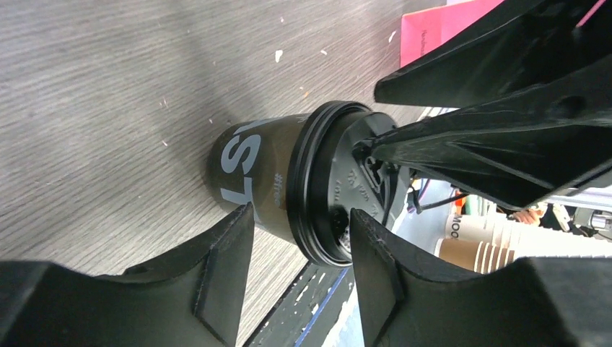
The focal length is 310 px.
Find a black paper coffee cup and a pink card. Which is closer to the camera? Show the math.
Black paper coffee cup: pixel (283, 165), depth ≈ 14.7 cm
Pink card: pixel (430, 25), depth ≈ 41.2 cm
Depths: 14.7 < 41.2
Closer: black paper coffee cup
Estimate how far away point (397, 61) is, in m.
0.44
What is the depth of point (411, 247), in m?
0.09
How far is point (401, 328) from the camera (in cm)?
6.8
